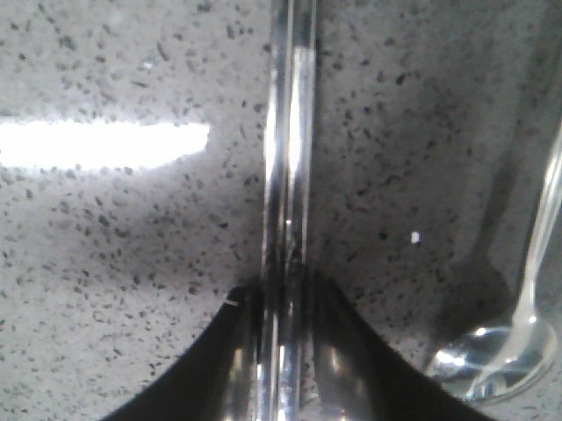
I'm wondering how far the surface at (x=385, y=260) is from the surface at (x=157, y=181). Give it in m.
0.065 meters.
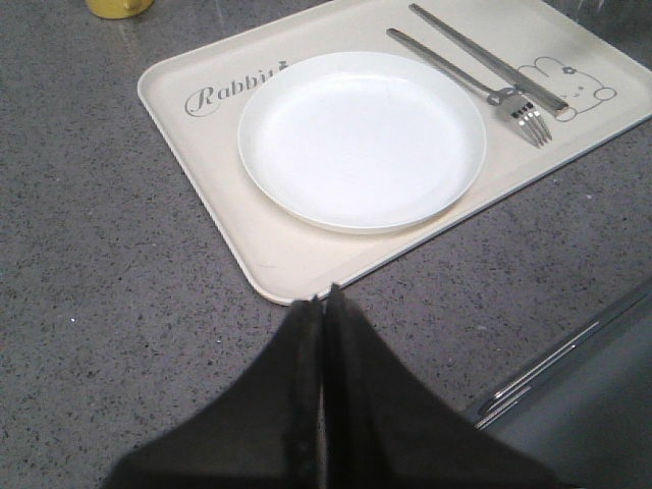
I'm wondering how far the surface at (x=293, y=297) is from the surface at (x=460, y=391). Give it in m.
0.111 meters.
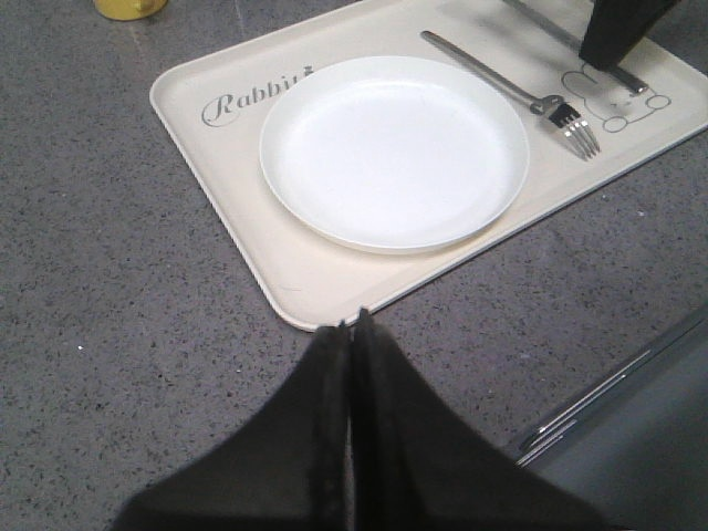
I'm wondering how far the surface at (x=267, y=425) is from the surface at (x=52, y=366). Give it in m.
0.275 meters.
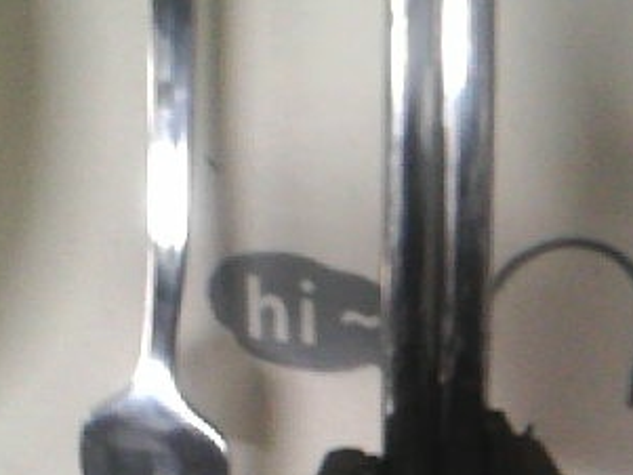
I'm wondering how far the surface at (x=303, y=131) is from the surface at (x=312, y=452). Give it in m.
0.051 meters.
